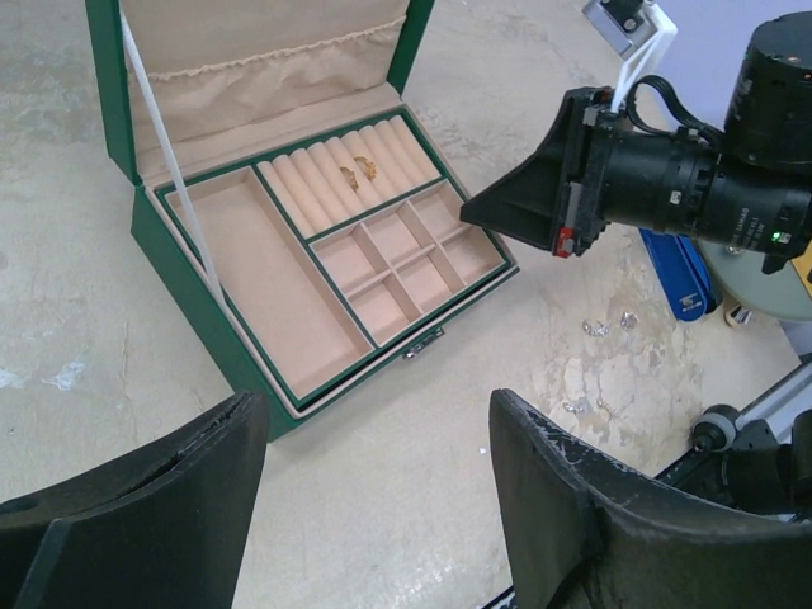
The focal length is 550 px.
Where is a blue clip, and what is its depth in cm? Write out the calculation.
Position in the image: (676, 273)
Opposite edges: (659, 278), (701, 261)
Size in the image = √((701 − 659)² + (278 − 261)²) = 45 px
True size ≈ 5.0 cm
Distance from the camera = focal length × true size / size in the image = 550 × 5.0 / 45 = 61.1 cm
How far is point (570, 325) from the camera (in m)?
0.53
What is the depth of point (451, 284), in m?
0.42
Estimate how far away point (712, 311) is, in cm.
61.8
